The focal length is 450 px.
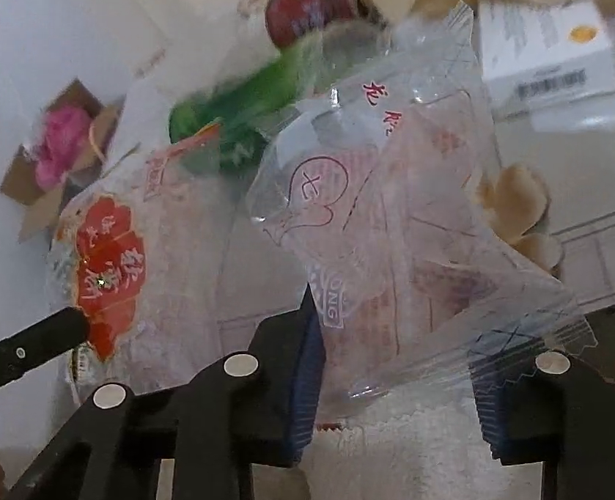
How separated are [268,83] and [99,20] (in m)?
1.28

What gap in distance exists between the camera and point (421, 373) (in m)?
0.09

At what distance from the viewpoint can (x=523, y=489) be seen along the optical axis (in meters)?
0.18

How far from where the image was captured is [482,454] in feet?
0.63

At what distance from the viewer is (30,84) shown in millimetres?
1319

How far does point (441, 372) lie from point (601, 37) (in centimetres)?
19.5

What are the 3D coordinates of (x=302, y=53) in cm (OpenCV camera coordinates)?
(-0.7, -12.4, 26.8)

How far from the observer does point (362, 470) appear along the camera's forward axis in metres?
0.22

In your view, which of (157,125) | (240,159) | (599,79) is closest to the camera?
(599,79)

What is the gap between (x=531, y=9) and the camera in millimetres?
203

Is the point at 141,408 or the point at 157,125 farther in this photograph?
the point at 157,125

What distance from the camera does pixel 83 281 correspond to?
0.666 ft

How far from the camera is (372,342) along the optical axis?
0.307ft

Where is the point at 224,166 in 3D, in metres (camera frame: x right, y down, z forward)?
(-0.056, -0.053, 0.291)

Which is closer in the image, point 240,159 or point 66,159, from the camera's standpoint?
point 240,159

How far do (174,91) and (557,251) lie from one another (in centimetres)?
57.2

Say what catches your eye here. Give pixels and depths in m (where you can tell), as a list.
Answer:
- green-labelled plastic bottle [242, 106]: 0.283 m
- crumpled clear wrapper [389, 216]
- red can [315, 11]: 0.328 m
- white box [543, 48]: 0.189 m
- open cardboard box [59, 143]: 1.307 m

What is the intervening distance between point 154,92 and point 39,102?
1074 mm
